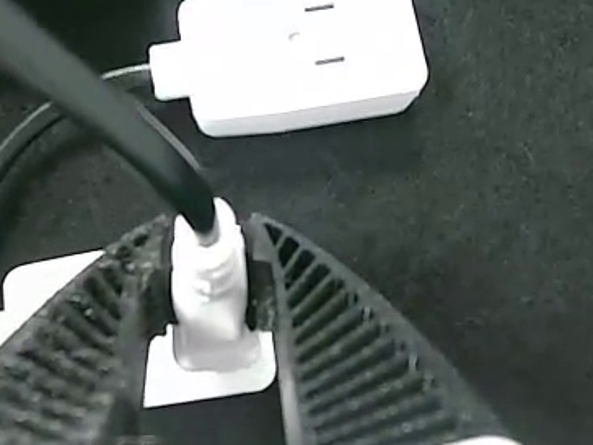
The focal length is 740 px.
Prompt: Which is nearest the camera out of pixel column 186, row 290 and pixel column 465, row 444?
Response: pixel column 465, row 444

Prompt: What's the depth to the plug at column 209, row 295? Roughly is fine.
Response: 12cm

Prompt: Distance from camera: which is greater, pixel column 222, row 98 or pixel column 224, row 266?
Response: pixel column 222, row 98

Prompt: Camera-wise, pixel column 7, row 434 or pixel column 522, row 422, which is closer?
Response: pixel column 7, row 434

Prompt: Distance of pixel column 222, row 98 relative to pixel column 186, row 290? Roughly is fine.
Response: 5cm

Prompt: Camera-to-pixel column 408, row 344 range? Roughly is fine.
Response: 10cm

